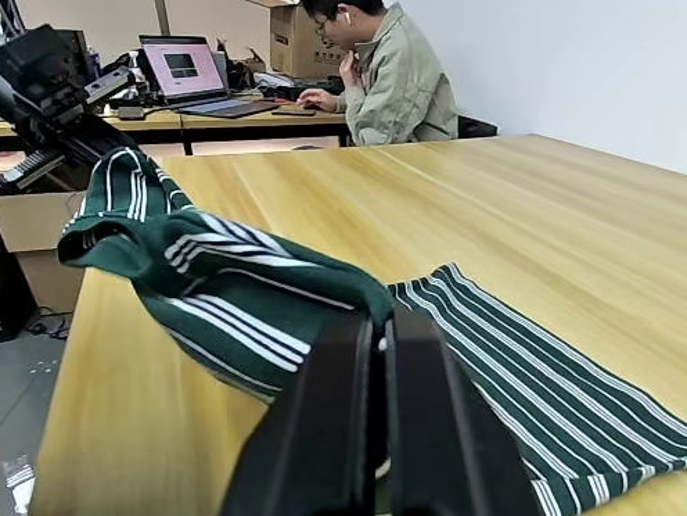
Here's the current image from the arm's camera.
Find the real distance, not the image one, between the spot at pixel column 546, row 497 and the spot at pixel column 619, row 332. Use inches. Tell me briefly. Roughly 8.3 inches in a straight line.
depth of the spot at pixel column 396, row 157
Use inches. Answer in a sentence. The camera is 38.0 inches from the spot at pixel column 396, row 157.
Say the depth of the spot at pixel column 302, row 104. Use inches. Answer in a sentence. That's 60.3 inches.
Estimate depth: the spot at pixel column 599, row 332. Use inches. Tell me briefly. Estimated at 14.8 inches.
Please identify which of the spot at pixel column 115, row 433 and the spot at pixel column 546, row 497 is nearest the camera. Tell me briefly. Should be the spot at pixel column 546, row 497.
how far away is the spot at pixel column 551, row 168 from the camera in this shot
Use inches. Answer in a sentence. The spot at pixel column 551, row 168 sits about 33.1 inches away.
For this image, determine the depth of the spot at pixel column 619, row 332. Use inches. Answer in a sentence. The spot at pixel column 619, row 332 sits about 14.8 inches away.
